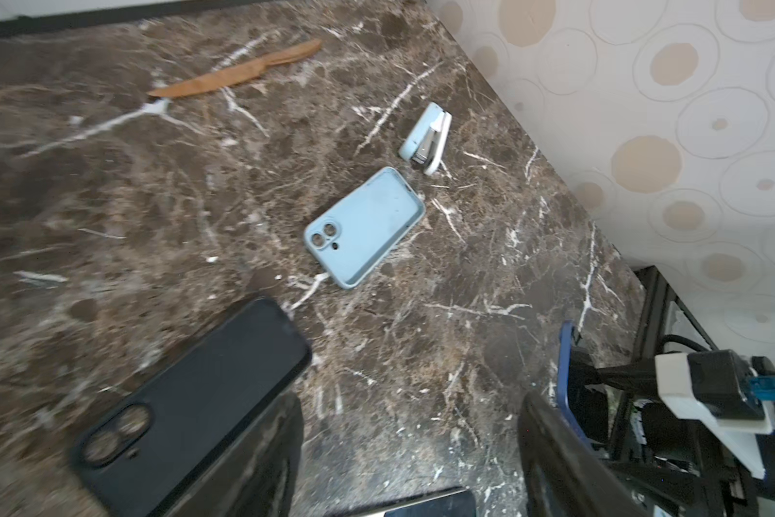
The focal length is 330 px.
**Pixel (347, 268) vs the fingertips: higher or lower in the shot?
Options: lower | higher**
higher

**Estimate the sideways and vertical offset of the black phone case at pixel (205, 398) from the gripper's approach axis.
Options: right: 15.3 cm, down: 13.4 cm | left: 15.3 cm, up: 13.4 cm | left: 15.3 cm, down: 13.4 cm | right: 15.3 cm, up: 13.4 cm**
left: 15.3 cm, down: 13.4 cm

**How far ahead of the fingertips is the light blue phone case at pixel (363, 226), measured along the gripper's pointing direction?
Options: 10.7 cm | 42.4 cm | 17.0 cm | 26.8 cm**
26.8 cm

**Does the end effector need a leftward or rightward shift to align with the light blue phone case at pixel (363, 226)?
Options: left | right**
left

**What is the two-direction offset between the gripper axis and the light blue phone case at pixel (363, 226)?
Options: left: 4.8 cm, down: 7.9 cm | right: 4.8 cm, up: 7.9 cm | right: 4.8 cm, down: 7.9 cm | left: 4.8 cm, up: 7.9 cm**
left: 4.8 cm, down: 7.9 cm

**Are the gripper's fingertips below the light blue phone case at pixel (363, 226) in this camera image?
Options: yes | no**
yes

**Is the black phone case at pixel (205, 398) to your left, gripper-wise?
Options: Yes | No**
Yes

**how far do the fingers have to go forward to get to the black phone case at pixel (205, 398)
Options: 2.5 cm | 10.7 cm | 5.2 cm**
10.7 cm

